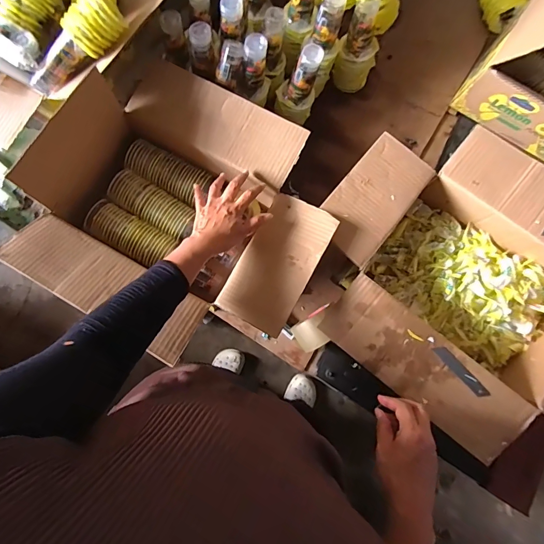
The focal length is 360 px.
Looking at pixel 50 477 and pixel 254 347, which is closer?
pixel 50 477

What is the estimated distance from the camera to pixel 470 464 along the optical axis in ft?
2.44

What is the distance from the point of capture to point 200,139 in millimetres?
635

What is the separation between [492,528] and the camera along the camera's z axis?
1401 mm

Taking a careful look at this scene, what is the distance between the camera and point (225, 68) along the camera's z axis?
635mm

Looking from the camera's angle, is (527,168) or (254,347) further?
(254,347)

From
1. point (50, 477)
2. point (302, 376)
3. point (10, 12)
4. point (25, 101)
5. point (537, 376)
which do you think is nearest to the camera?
point (50, 477)

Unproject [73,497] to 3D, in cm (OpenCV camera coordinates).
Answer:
(-13.5, 15.0, 24.1)

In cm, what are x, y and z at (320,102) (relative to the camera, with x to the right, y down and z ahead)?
(10.5, -39.4, 81.9)

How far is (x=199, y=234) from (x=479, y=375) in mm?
492

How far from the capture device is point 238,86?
0.67 m

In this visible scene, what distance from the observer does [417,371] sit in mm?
636

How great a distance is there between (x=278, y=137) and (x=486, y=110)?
19.24 inches

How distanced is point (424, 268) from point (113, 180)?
62.5 cm

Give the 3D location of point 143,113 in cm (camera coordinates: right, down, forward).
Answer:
(-24.6, -30.4, 63.5)

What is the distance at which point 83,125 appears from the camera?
0.55 meters

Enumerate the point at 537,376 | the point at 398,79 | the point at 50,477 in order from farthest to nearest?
the point at 398,79 → the point at 537,376 → the point at 50,477

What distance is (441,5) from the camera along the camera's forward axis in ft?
2.94

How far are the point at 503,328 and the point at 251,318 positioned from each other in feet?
1.53

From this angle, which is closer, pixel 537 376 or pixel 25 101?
pixel 25 101

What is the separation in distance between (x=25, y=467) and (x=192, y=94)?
23.85 inches

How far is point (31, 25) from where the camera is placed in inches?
21.14

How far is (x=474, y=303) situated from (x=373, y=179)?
29.3 centimetres
